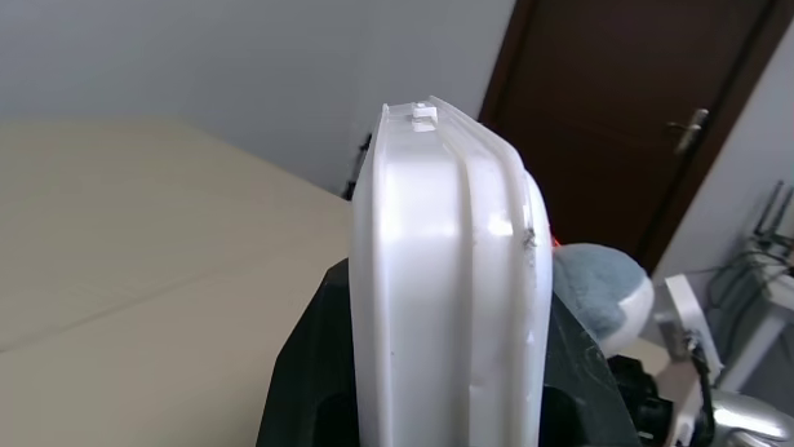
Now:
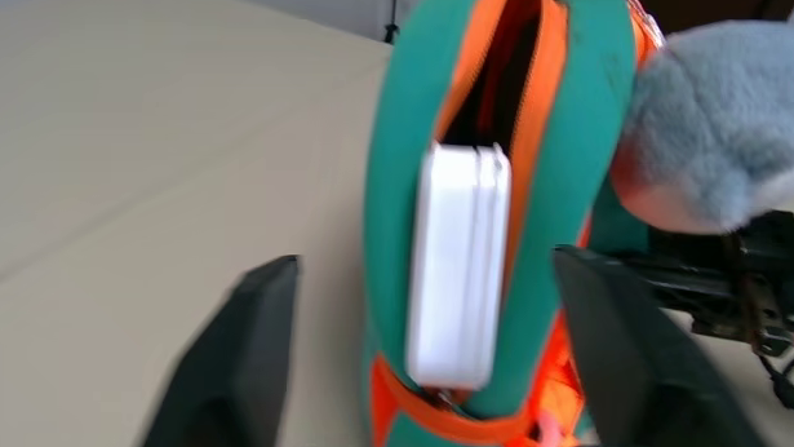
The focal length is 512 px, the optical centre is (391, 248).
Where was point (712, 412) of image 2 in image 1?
on the gripper
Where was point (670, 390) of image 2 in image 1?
on the gripper
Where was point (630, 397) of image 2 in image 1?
on the gripper
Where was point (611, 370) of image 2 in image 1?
on the gripper
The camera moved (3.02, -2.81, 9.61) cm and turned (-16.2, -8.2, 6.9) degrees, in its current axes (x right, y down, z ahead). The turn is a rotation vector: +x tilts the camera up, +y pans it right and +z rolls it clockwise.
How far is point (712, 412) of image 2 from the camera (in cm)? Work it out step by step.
Same point in image 1: it moves with the camera, so can't triangulate
Depth ≈ 7.3 cm
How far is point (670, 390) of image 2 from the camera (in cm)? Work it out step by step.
Same point in image 1: it moves with the camera, so can't triangulate
Depth ≈ 8.0 cm
